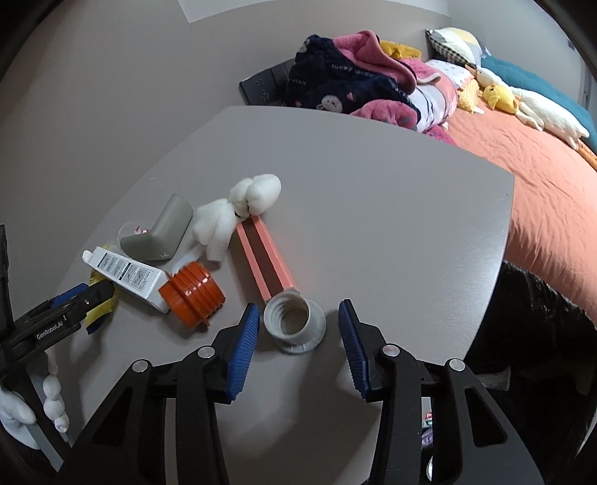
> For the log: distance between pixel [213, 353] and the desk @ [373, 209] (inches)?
Approx. 5.4 inches
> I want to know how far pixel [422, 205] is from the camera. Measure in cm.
Approx. 15.0 centimeters
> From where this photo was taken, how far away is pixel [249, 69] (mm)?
Approx. 367 millimeters
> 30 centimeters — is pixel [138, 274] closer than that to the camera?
Yes
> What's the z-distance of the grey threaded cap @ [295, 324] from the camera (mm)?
Approx. 119 millimeters
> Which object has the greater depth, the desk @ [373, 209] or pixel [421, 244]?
The desk @ [373, 209]
